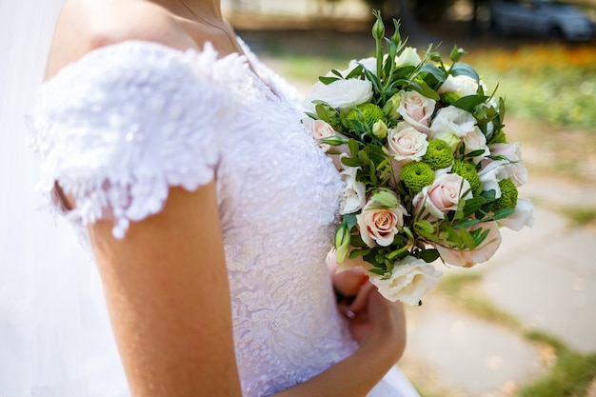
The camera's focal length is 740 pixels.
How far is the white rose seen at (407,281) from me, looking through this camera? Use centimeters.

The range from the camera to the white rose seen at (407,281) is 76.8 centimeters.

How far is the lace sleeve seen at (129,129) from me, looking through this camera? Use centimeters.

The range from the camera to the lace sleeve seen at (129,129) is 61.7 centimeters.

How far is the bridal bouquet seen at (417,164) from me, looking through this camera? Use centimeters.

The range from the camera to the bridal bouquet seen at (417,164) is 77.9 centimeters.

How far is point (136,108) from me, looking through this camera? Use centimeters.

The range from the camera to point (136,108) is 61.7 centimeters.

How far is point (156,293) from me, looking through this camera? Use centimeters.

The range from the camera to point (156,293) is 62.5 centimeters.

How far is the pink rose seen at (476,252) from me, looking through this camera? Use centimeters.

The range from the camera to the pink rose seen at (476,252) is 79.1 centimeters.

